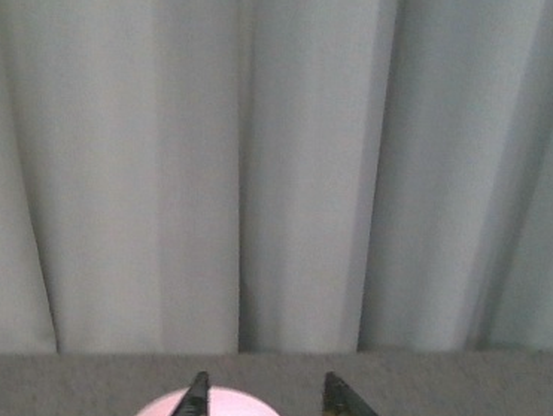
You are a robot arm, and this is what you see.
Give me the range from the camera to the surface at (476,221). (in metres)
0.523
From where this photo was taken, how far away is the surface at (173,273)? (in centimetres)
49.4
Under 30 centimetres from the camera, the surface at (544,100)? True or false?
false
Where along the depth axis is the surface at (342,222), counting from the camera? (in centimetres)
49.7
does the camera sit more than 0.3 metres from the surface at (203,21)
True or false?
true
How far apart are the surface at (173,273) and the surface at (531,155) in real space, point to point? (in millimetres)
316
